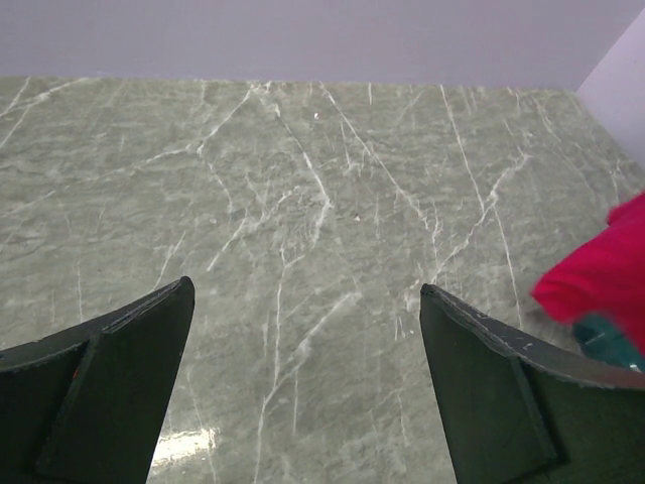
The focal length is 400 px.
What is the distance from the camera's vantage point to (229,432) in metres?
0.34

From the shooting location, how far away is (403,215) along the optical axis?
0.53 meters

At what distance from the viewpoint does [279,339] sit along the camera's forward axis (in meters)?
0.39

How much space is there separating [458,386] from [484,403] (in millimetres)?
18

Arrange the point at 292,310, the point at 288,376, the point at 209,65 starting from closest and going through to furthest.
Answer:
the point at 288,376 < the point at 292,310 < the point at 209,65

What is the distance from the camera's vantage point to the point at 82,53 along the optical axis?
1.730 feet

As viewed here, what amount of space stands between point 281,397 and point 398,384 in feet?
0.39

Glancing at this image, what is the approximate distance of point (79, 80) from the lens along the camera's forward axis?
544 millimetres

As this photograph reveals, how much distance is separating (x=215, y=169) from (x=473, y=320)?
44.9 cm

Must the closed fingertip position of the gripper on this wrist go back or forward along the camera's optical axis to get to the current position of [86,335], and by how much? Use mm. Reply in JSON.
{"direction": "back", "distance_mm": 58}

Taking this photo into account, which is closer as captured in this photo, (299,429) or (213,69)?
(299,429)

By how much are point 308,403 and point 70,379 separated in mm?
314

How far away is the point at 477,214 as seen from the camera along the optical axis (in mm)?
559

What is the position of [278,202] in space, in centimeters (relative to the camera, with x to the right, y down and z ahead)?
(-5.3, -5.3, 49.4)

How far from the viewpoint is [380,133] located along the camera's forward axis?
2.017 ft

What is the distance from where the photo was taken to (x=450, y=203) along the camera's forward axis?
56.0cm

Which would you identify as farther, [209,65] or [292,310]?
[209,65]

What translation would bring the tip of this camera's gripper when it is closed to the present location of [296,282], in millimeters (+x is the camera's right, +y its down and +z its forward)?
(-21, 24, 285)

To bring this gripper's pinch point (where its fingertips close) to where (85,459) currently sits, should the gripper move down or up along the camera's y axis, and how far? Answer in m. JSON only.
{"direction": "down", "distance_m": 0.028}

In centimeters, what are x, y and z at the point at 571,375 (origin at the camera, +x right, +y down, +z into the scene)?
(4.2, 2.2, 6.6)

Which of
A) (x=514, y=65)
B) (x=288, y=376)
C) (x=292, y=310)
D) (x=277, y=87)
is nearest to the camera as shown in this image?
(x=288, y=376)

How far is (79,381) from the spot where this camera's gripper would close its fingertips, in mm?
82

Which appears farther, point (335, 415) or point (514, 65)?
point (514, 65)

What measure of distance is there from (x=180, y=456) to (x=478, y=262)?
15.65 inches

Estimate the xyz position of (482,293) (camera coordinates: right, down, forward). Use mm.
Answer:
(196, 60, 479)

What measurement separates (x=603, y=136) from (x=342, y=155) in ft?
1.85

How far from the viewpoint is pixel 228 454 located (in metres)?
0.33
